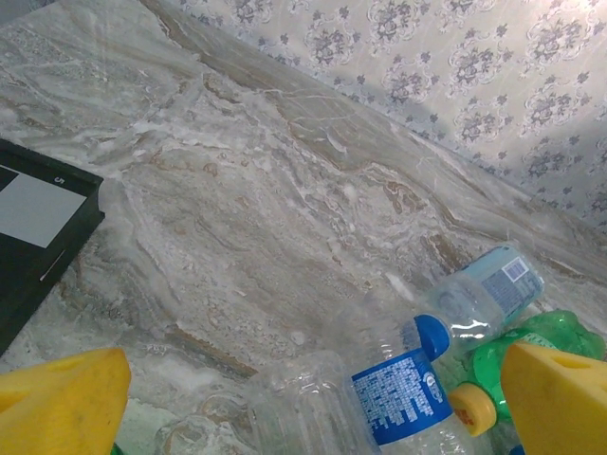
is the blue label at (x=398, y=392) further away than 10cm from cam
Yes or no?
yes
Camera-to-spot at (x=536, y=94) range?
46.6cm
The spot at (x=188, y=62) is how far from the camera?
41.3cm
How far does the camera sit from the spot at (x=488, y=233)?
43.4cm
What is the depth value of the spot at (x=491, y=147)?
53.0cm
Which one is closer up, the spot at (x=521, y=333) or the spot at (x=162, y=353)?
the spot at (x=162, y=353)
